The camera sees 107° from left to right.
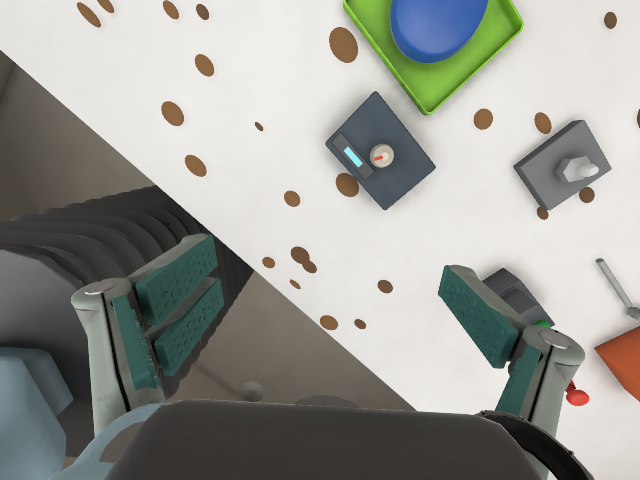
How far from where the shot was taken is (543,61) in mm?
316

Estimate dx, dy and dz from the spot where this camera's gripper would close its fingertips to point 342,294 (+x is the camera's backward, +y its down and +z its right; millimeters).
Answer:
(-335, 87, 39)

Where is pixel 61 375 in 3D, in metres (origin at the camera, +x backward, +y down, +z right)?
(-0.358, 0.202, -0.386)

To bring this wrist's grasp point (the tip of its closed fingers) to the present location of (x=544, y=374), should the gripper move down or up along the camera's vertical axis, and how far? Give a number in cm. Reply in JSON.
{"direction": "down", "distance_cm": 1.8}

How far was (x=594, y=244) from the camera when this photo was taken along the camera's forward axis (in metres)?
0.401

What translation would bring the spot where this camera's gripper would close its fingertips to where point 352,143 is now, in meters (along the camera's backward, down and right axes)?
(-0.189, -0.148, 0.039)

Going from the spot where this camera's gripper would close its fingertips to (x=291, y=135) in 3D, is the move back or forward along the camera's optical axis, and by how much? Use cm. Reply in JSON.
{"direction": "forward", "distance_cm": 23.6}

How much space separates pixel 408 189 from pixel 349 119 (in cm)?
12.4

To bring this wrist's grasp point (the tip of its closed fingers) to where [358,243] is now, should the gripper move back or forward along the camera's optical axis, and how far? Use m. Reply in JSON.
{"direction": "forward", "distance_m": 0.294}

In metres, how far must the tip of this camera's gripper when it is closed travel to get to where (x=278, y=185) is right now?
0.296

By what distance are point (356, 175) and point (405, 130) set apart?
0.083 m

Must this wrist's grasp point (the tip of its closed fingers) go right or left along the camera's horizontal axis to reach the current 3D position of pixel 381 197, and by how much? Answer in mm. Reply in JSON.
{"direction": "right", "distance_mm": 84}

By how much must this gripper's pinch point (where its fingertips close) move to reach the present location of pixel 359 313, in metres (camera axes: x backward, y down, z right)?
(-0.349, 0.128, 0.075)

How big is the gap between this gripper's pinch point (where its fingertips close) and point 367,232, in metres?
0.298

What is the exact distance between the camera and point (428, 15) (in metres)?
0.267

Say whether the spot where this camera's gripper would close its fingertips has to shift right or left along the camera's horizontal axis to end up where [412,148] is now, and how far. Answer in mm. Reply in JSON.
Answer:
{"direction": "right", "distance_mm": 118}

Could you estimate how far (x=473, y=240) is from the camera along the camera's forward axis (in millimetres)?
411

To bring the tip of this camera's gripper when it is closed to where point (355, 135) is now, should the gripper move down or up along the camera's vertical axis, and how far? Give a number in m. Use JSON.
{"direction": "up", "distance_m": 0.157}

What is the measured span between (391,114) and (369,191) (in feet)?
0.327

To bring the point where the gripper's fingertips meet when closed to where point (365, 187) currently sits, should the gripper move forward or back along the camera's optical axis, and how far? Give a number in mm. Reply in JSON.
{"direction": "forward", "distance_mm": 209}
